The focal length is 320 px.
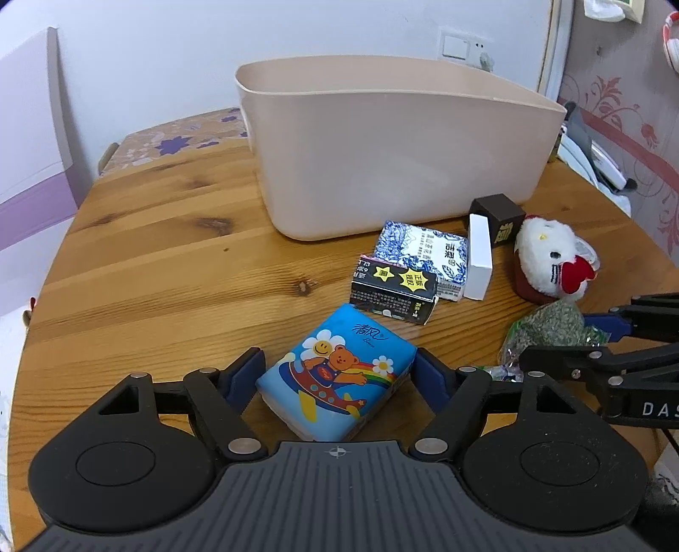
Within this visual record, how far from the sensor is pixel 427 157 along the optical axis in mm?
201

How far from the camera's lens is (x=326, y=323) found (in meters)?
0.151

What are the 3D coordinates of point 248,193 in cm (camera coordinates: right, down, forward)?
(-9.0, -8.4, 30.0)

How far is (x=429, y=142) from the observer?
19.1 centimetres

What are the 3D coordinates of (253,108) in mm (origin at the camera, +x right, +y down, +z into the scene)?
(-49, -100, 163)

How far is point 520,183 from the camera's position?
0.256m

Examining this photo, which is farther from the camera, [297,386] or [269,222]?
[269,222]

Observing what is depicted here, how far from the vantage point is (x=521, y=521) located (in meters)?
0.034

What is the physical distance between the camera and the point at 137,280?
8.51 inches

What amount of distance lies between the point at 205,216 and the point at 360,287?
172 millimetres

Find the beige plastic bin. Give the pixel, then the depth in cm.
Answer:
(382, 149), 18.6 cm

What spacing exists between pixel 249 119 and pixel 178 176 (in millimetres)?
208

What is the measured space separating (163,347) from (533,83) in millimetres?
1063

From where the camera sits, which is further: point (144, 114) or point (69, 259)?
point (144, 114)

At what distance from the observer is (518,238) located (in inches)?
8.29

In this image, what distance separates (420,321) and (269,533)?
0.168 meters

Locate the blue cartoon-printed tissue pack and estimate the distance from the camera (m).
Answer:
[335, 369], 0.133 m

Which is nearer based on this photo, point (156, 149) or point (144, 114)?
point (156, 149)

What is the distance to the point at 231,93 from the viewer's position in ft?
1.687
